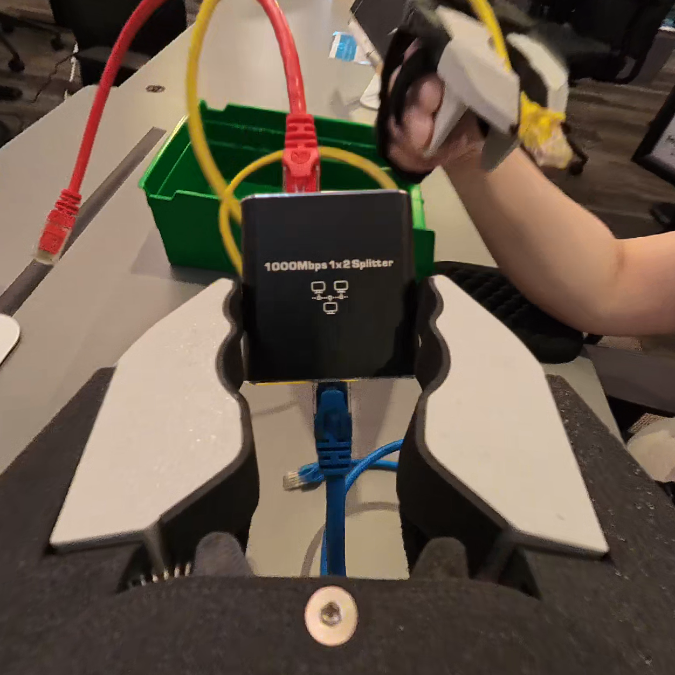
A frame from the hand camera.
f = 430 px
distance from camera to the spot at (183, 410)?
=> 8.1 centimeters
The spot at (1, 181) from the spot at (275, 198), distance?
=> 58.2 centimeters
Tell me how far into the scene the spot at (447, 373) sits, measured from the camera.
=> 9.2 centimeters
